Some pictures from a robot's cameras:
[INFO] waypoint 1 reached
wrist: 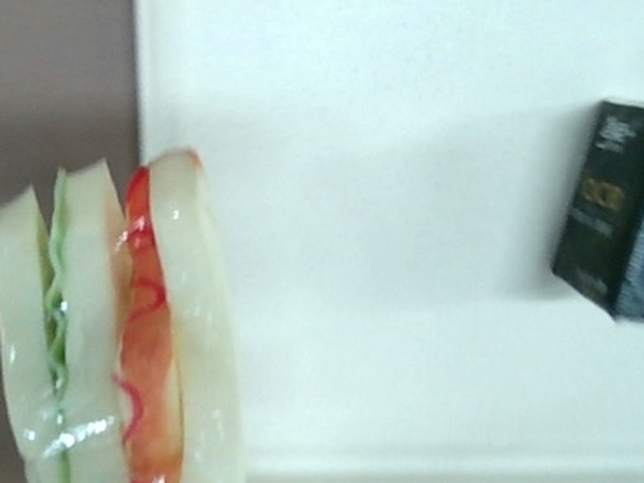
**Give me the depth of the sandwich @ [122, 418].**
4.8 inches.

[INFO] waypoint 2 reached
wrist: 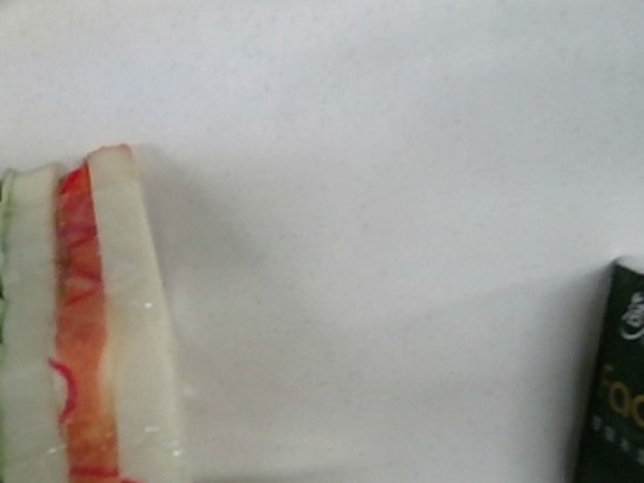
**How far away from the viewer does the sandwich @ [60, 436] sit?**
4.4 inches.

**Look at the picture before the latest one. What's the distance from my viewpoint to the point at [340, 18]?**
10.9 inches.

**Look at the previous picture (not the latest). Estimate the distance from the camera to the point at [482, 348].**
12.6 inches.

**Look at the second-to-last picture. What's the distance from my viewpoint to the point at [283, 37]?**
10.8 inches.

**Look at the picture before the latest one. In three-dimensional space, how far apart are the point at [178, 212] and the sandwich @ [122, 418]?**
1.7 inches.

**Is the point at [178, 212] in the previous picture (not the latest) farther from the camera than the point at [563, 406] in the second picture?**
No.

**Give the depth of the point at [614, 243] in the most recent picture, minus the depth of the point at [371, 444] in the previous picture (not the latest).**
-4.8 inches.

